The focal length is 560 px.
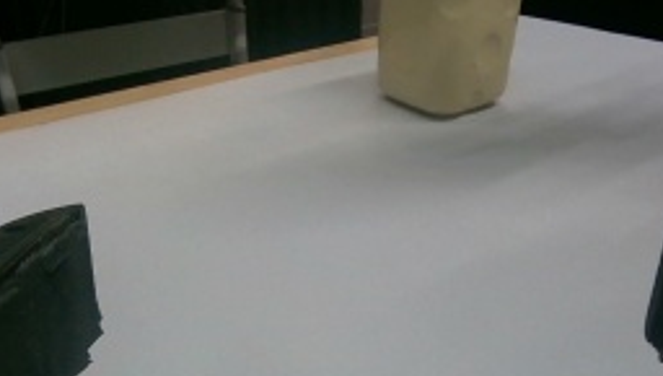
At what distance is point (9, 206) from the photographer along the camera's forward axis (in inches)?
12.15

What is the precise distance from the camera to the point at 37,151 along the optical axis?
1.222 ft

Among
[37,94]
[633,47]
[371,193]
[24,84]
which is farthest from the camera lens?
[37,94]

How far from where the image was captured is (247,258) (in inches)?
10.57

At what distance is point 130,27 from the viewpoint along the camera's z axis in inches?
69.76

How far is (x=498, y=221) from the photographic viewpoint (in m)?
0.300

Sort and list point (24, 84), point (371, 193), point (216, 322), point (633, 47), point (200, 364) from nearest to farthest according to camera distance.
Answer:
point (200, 364) < point (216, 322) < point (371, 193) < point (633, 47) < point (24, 84)

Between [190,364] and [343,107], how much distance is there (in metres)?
0.279

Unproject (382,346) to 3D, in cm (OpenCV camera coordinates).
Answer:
(2.0, 6.2, 21.8)

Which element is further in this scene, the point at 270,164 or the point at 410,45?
the point at 410,45

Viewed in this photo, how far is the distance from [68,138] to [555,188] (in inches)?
12.79

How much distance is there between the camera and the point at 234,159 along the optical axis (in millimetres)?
364

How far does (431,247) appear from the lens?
277mm

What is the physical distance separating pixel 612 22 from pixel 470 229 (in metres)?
0.764

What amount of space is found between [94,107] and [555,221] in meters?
0.352

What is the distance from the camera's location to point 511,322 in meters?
0.230

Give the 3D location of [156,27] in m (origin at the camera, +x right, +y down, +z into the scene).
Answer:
(-0.558, -0.511, 1.795)

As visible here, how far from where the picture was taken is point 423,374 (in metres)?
0.205

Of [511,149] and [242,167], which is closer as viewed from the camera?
[242,167]

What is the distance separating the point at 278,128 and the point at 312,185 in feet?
0.301

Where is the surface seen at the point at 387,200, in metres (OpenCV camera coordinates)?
(0.031, 0.007, 0.318)

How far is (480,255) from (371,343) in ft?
0.272
